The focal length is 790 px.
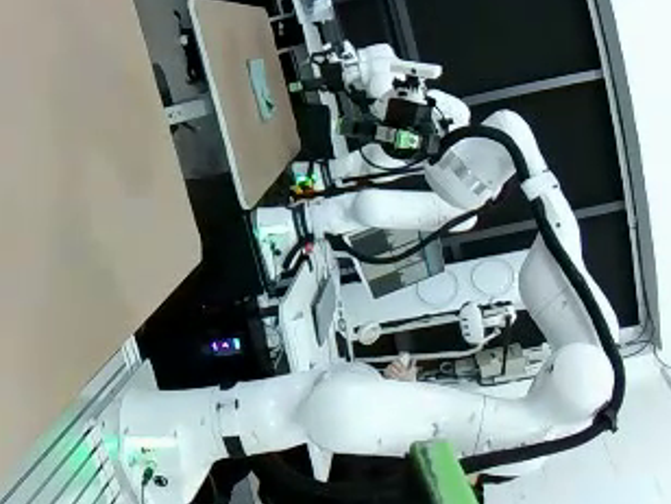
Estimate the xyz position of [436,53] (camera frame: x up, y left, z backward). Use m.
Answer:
(1.222, -0.655, -4.817)

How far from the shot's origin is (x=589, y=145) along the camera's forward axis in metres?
4.93

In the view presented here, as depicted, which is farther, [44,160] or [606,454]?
[606,454]

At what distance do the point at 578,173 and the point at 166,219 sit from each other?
4.29 m

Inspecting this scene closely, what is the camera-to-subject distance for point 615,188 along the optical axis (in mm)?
5004

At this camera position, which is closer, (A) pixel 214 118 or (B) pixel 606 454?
(A) pixel 214 118

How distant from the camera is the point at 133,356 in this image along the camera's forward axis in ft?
4.12

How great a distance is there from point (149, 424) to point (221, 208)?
107.2cm

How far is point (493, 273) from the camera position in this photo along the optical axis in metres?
3.64

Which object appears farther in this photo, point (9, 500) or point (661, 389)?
point (661, 389)

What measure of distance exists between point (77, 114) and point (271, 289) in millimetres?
1333

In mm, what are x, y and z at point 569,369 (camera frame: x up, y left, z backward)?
(-151, -308, -997)

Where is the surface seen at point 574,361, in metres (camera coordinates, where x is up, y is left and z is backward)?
(-0.139, -0.314, -0.996)

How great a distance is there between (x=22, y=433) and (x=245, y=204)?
145.0cm

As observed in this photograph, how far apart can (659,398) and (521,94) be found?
2044 mm

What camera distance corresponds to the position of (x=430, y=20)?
475.9 centimetres

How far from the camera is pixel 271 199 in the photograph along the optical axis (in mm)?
2546

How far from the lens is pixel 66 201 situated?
32.70 inches

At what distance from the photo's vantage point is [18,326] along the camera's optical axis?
683 millimetres

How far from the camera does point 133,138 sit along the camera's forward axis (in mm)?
1072

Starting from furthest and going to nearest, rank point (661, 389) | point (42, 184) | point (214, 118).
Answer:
1. point (661, 389)
2. point (214, 118)
3. point (42, 184)

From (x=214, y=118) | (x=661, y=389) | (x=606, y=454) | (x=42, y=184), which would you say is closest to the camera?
(x=42, y=184)

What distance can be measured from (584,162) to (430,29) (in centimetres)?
130.9
